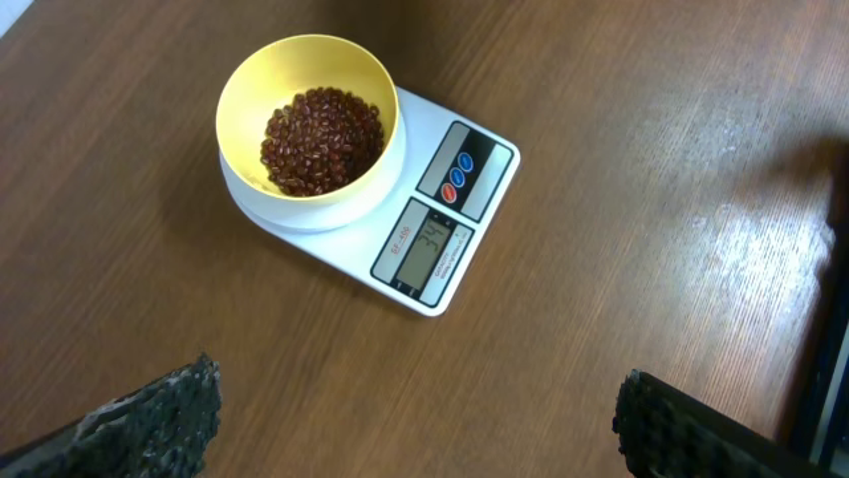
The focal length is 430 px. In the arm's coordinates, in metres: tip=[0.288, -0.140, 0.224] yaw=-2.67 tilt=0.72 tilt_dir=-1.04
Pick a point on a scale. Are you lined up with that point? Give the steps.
Scale: at (402, 246)
Spot straight below the gripper: (440, 366)
Gap right in the picture ≈ -0.028 m
Gap up in the picture ≈ 0.087 m
Picture right, in the arm's axes = (cos(yaw), sin(yaw)) = (cos(-2.67), sin(-2.67)) = (-0.891, -0.454)
Picture up, in the arm's axes = (-sin(yaw), cos(yaw)) = (0.454, -0.891)
Move = gap right * picture right + gap up * picture up = -0.028 * (-0.891, -0.454) + 0.087 * (0.454, -0.891) = (0.064, -0.065) m
Goal = tip + move = (0.288, -0.140) + (0.064, -0.065) = (0.352, -0.205) m
Length of the move = sqrt(0.064^2 + (-0.065)^2) = 0.091 m
Lined up (within 0.02 m)? 0.091 >= 0.02, so no
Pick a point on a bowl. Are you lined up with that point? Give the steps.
Bowl: at (305, 61)
Spot straight below the gripper: (440, 366)
Gap right in the picture ≈ -0.096 m
Gap up in the picture ≈ 0.212 m
Picture right, in the arm's axes = (cos(yaw), sin(yaw)) = (cos(-2.67), sin(-2.67)) = (-0.891, -0.454)
Picture up, in the arm's axes = (-sin(yaw), cos(yaw)) = (0.454, -0.891)
Move = gap right * picture right + gap up * picture up = -0.096 * (-0.891, -0.454) + 0.212 * (0.454, -0.891) = (0.182, -0.145) m
Goal = tip + move = (0.288, -0.140) + (0.182, -0.145) = (0.470, -0.285) m
Length of the move = sqrt(0.182^2 + (-0.145)^2) = 0.233 m
Lined up (within 0.02 m)? 0.233 >= 0.02, so no
